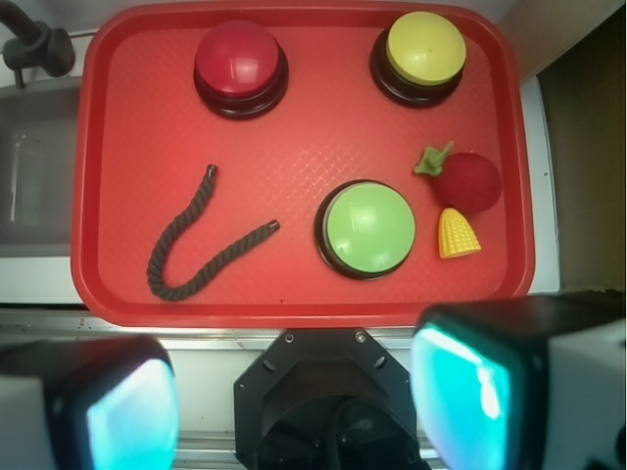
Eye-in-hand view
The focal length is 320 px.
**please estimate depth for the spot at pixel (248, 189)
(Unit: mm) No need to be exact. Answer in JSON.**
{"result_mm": 290}

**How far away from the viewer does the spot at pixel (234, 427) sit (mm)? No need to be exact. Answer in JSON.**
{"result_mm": 268}

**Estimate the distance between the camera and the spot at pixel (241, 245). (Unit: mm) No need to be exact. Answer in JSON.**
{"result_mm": 277}

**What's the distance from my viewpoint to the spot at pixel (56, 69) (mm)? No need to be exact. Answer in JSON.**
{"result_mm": 285}

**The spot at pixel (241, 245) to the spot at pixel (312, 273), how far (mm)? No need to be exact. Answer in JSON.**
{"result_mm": 66}

